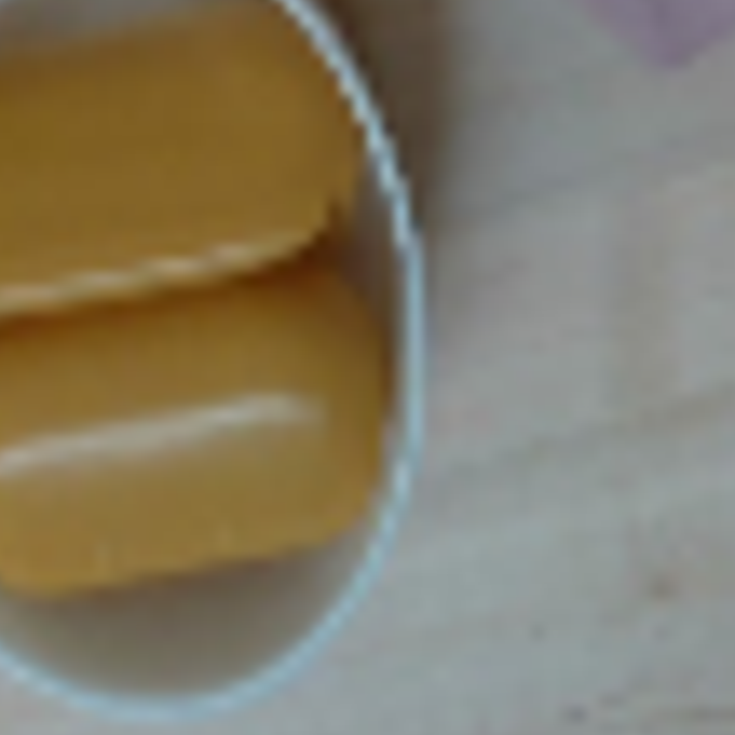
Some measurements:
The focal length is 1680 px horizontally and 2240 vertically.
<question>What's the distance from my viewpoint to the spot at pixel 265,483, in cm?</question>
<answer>31.2 cm</answer>
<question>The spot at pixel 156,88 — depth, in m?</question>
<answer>0.313 m</answer>
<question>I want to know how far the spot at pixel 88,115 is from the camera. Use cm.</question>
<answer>31.5 cm</answer>
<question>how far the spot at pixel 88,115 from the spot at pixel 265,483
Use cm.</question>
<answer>5.9 cm</answer>
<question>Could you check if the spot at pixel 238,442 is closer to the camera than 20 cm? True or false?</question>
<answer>false</answer>
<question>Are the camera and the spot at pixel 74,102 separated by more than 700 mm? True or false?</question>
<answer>false</answer>
